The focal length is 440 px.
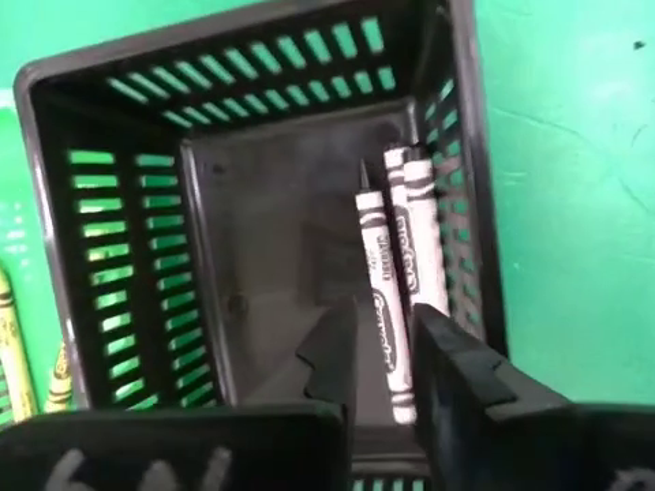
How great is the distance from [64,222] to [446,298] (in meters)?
0.107

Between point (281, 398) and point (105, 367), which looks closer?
point (281, 398)

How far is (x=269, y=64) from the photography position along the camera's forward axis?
11.3 centimetres

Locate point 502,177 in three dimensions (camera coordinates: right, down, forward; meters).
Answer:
(0.053, -0.020, 0.132)

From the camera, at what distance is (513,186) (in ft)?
0.430

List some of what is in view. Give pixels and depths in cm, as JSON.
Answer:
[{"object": "black basket", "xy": [107, 177], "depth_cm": 13.2}, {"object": "white-wrapped black crayon", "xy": [382, 295], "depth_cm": 13.7}]

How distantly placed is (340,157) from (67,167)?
76 mm

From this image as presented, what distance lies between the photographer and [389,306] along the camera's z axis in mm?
136

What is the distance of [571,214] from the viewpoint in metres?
0.128

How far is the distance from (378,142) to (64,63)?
0.280 feet

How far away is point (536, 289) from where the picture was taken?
131mm

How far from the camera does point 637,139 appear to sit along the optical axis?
0.123 meters

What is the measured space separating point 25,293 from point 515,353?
19.6cm

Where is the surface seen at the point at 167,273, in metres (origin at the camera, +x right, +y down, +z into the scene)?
(-0.052, 0.009, 0.146)

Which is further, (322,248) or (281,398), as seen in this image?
(322,248)

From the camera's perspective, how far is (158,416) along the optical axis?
0.038m

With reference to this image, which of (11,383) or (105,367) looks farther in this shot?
(11,383)

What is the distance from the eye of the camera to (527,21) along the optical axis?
128 mm
